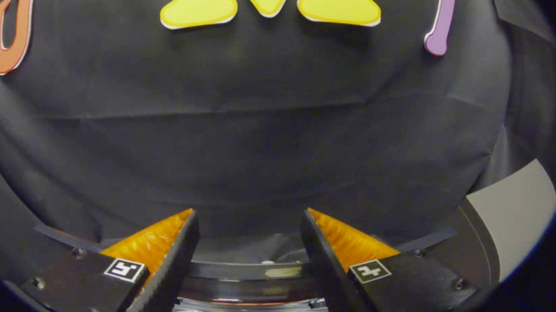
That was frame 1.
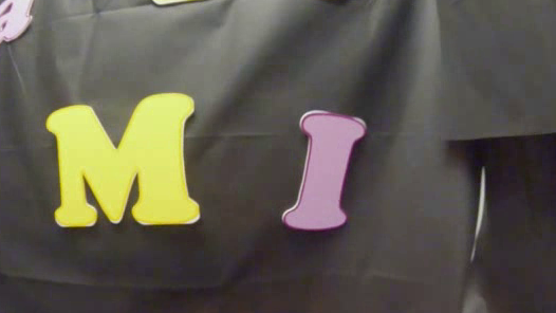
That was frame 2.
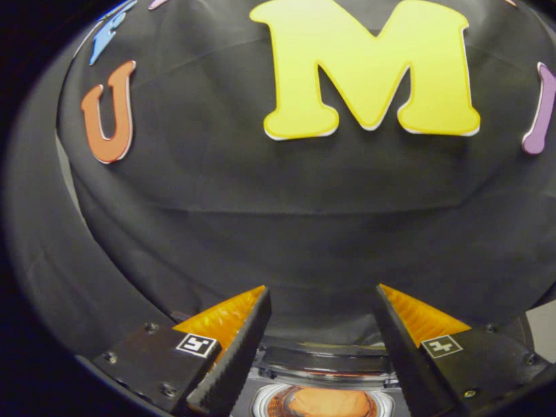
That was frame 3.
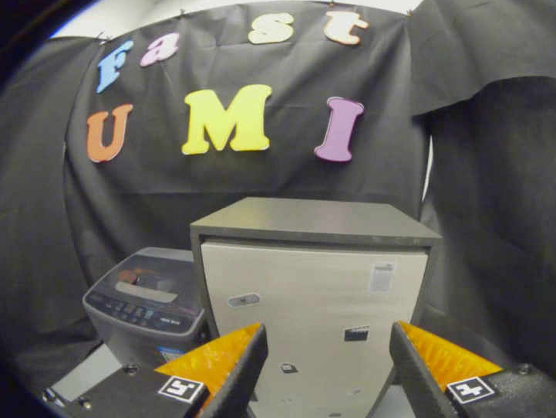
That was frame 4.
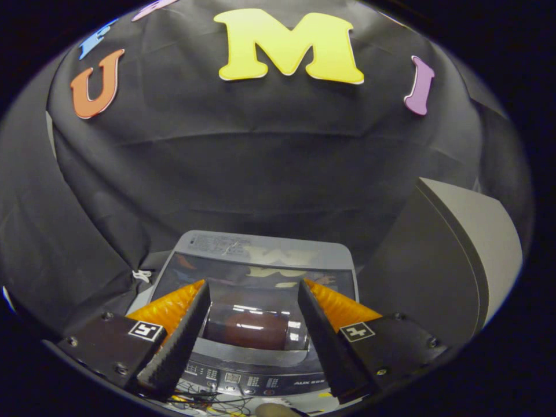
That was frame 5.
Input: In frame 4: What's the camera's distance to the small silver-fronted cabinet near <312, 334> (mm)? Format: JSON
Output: {"result_mm": 344}
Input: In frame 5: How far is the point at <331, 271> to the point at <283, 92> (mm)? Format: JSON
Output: {"result_mm": 461}
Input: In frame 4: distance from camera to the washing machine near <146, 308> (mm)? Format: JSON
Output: {"result_mm": 490}
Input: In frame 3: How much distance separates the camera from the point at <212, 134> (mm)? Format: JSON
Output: {"result_mm": 375}
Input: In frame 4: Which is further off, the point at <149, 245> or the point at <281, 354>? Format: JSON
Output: {"result": "point at <149, 245>"}
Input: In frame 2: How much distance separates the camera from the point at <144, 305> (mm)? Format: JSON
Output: {"result_mm": 675}
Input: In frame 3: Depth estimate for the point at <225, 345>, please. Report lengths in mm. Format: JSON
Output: {"result_mm": 79}
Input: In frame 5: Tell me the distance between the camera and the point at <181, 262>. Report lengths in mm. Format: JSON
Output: {"result_mm": 293}
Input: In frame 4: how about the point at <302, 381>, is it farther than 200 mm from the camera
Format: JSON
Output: {"result": true}
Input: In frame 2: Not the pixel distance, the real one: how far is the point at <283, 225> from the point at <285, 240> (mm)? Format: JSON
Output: {"result_mm": 40}
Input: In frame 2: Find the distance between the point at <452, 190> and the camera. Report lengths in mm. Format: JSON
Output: {"result_mm": 637}
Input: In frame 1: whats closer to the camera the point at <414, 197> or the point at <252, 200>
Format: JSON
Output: {"result": "point at <252, 200>"}
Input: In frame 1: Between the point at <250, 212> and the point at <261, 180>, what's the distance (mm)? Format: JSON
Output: {"result_mm": 145}
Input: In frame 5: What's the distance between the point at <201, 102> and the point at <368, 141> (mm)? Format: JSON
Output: {"result_mm": 484}
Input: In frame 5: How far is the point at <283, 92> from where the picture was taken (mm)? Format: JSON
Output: {"result_mm": 377}
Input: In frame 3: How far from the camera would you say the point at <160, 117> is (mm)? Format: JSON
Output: {"result_mm": 376}
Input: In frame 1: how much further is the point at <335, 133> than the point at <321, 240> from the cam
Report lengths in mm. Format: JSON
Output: {"result_mm": 340}
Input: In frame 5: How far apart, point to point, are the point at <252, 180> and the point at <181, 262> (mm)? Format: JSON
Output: {"result_mm": 358}
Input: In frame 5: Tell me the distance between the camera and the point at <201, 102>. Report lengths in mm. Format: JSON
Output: {"result_mm": 376}
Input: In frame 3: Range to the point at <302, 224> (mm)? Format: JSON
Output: {"result_mm": 451}
